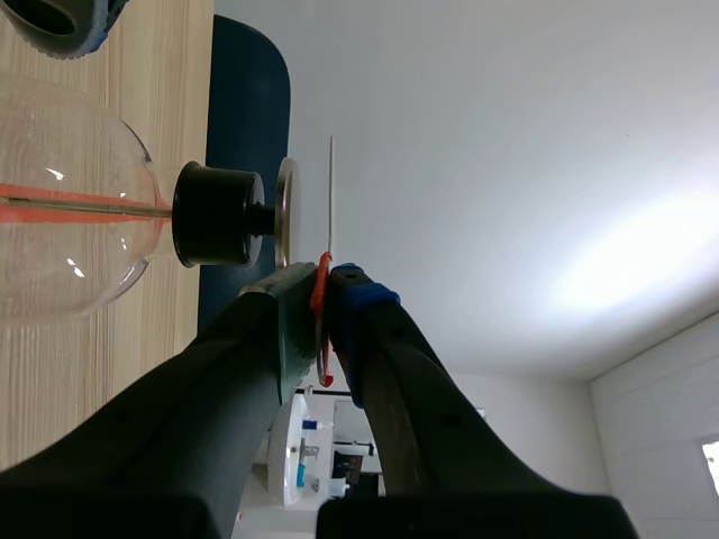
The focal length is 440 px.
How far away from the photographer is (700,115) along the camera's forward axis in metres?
1.03

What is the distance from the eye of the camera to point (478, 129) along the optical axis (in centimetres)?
110.5

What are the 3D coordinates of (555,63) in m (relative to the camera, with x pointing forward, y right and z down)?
(0.943, 0.410, -0.441)

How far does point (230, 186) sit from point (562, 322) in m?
2.06

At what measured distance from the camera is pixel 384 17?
87.9 centimetres

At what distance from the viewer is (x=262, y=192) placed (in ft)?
0.58

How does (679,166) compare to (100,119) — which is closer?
(100,119)

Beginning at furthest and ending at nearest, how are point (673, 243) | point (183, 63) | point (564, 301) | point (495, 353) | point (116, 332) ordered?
point (495, 353) > point (564, 301) > point (673, 243) > point (183, 63) > point (116, 332)

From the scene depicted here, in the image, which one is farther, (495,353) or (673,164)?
(495,353)

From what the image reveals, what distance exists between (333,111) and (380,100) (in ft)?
0.39

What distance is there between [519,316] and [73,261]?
1967 millimetres

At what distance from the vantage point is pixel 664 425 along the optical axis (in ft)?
6.64

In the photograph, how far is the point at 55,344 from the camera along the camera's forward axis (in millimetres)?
278

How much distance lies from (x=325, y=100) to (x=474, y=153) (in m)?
0.42

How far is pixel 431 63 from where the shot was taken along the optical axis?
957 millimetres

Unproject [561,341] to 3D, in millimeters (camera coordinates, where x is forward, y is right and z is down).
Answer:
(2145, 956, 369)

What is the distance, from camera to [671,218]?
134.4cm

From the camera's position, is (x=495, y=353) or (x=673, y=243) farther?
(x=495, y=353)

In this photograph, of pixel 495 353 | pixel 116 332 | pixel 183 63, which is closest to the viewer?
pixel 116 332

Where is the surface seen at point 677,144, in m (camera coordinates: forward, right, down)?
(1.106, 0.796, -0.313)

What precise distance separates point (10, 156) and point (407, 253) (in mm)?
1467

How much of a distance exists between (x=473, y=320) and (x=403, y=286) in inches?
16.90

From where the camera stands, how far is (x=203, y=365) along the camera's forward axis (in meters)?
0.08
